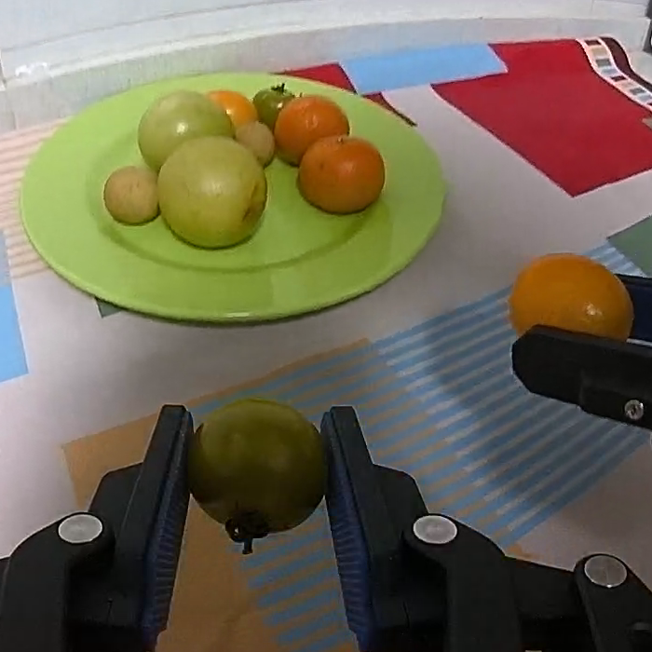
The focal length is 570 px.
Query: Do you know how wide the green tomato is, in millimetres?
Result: It measures about 27 millimetres.
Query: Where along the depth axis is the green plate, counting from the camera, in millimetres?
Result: The camera is 237 millimetres from the green plate.
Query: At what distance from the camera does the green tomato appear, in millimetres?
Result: Estimated at 101 millimetres.
